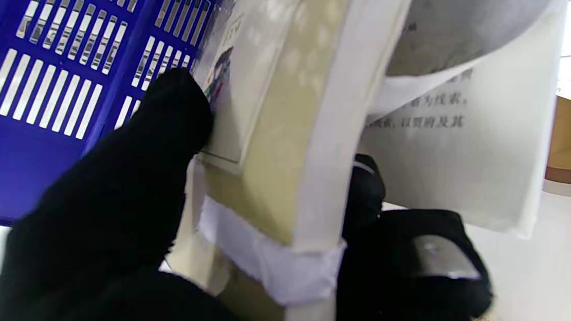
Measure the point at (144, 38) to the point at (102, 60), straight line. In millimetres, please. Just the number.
37
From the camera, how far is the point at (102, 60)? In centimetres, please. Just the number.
23
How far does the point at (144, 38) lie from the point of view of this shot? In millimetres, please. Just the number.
232
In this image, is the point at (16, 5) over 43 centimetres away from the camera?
no
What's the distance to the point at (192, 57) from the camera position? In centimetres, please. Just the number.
26
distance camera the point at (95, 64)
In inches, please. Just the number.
9
